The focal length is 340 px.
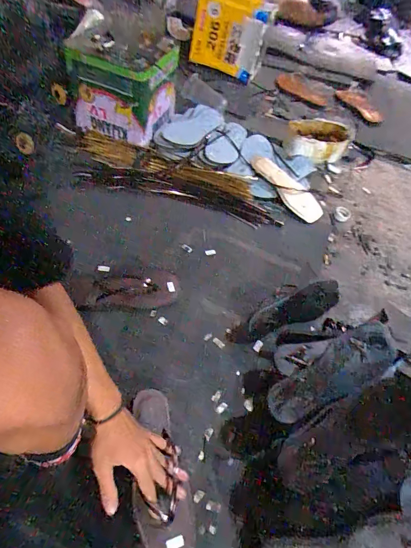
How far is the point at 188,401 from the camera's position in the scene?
62.1 centimetres

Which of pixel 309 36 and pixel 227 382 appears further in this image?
pixel 309 36

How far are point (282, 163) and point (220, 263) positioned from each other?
1.491ft

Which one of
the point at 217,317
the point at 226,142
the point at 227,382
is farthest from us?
the point at 226,142

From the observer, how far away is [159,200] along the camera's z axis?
89.3cm

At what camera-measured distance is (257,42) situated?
120.1 centimetres

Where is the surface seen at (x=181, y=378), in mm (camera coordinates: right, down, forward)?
(-46, 198, 647)

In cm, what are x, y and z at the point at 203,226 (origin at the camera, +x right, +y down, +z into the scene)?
(-0.6, -12.1, 87.1)

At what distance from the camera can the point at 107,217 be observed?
2.652ft

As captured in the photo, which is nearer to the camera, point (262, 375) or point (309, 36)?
point (262, 375)

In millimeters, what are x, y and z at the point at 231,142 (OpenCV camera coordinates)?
(78, -393, 1021)

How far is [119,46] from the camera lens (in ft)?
2.84

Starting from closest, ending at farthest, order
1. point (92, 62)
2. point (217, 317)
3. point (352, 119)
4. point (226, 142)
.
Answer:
point (217, 317), point (92, 62), point (226, 142), point (352, 119)

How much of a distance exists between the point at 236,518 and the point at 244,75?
132.3 centimetres

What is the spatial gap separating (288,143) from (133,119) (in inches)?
18.69

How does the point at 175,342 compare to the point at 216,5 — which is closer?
the point at 175,342

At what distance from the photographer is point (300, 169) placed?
103.3 cm

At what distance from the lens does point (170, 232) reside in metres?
0.84

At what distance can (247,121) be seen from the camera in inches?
48.10

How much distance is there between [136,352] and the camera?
0.66 m

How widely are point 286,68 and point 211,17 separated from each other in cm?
46.4

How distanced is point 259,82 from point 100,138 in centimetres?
68.3

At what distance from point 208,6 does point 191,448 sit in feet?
4.28
